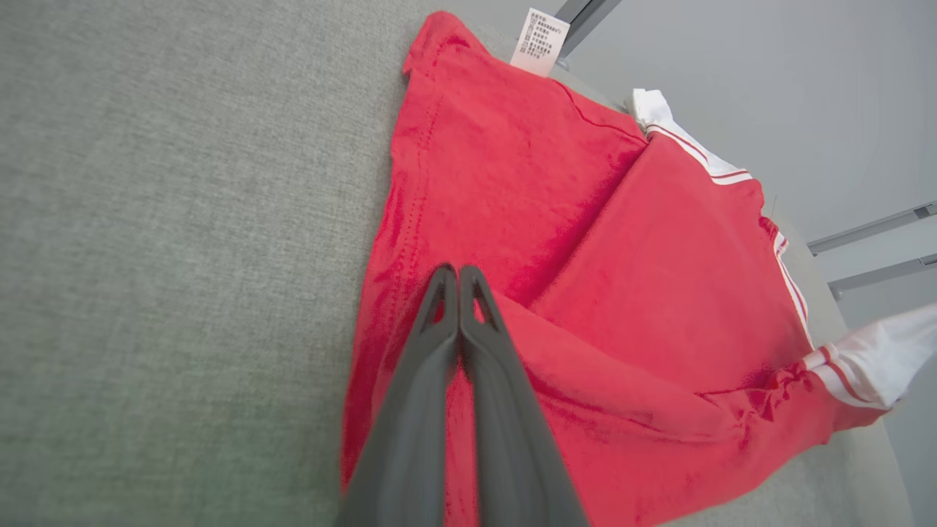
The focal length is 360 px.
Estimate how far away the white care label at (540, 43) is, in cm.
21.4
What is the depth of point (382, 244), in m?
0.130
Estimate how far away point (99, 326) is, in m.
0.086
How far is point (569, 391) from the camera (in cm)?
14.1
